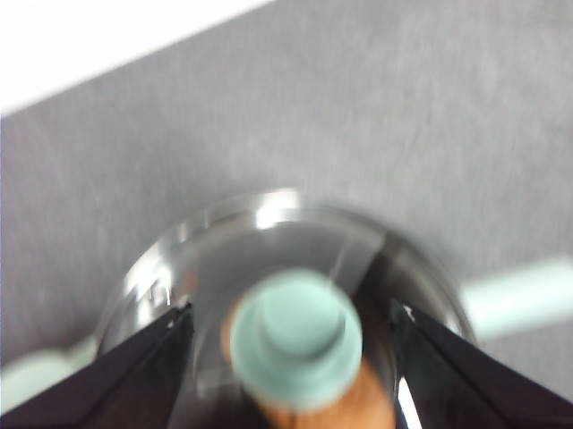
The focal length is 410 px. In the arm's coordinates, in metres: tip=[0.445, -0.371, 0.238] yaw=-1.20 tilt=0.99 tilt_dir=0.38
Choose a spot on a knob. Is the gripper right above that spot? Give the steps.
Knob: pixel (295, 338)
Where the gripper would land: (297, 327)
Offset right in the picture ≈ -0.001 m
Offset up in the picture ≈ -0.003 m
Picture right, in the arm's axes = (cos(yaw), sin(yaw)) = (cos(-1.20), sin(-1.20)) = (0.362, -0.932)
Picture up, in the arm's axes = (-sin(yaw), cos(yaw)) = (0.932, 0.362)
Move = offset right × picture right + offset up × picture up = -0.001 × (0.362, -0.932) + (-0.003) × (0.932, 0.362) = (-0.003, 0.000) m
Target = tip + move = (0.445, -0.371) + (-0.003, 0.000) = (0.442, -0.371) m
Length of the move = √((-0.003)² + 0.000²) = 0.003 m
Lined up (within 0.02 m)? 0.003 < 0.02, so yes
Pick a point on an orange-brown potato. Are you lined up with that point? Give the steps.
Orange-brown potato: pixel (345, 405)
Where the gripper would land: (297, 327)
Offset right in the picture ≈ 0.019 m
Offset up in the picture ≈ -0.012 m
Picture right, in the arm's axes = (cos(yaw), sin(yaw)) = (cos(-1.20), sin(-1.20)) = (0.362, -0.932)
Picture up, in the arm's axes = (-sin(yaw), cos(yaw)) = (0.932, 0.362)
Move = offset right × picture right + offset up × picture up = 0.019 × (0.362, -0.932) + (-0.012) × (0.932, 0.362) = (-0.004, -0.022) m
Target = tip + move = (0.445, -0.371) + (-0.004, -0.022) = (0.441, -0.393) m
Length of the move = √((-0.004)² + (-0.022)²) = 0.022 m
Lined up (within 0.02 m)? 0.022 ≥ 0.02, so no
